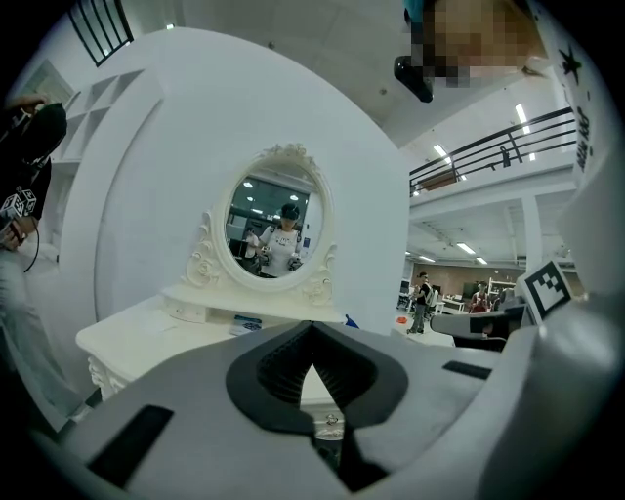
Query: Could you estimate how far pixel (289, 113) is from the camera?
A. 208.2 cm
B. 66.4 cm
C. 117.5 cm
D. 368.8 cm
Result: B
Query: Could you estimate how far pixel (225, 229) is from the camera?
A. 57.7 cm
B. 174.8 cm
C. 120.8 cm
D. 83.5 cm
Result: A
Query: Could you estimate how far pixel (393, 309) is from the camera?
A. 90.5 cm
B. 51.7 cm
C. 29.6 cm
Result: A
